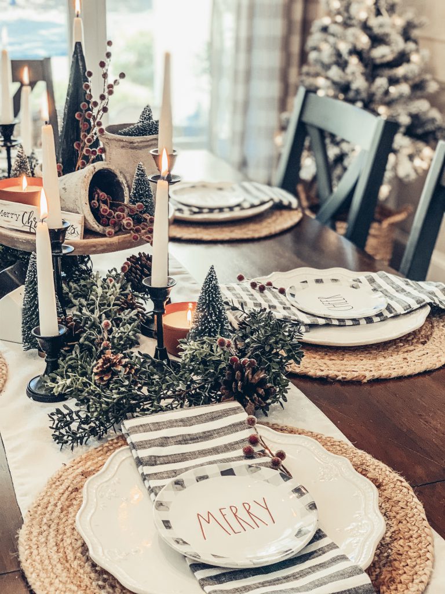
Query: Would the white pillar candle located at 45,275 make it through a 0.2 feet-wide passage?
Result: Yes.
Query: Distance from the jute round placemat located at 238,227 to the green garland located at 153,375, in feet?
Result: 3 feet.
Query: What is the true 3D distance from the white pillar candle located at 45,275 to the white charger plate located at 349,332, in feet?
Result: 2 feet.
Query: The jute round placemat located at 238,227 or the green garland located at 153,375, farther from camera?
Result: The jute round placemat.
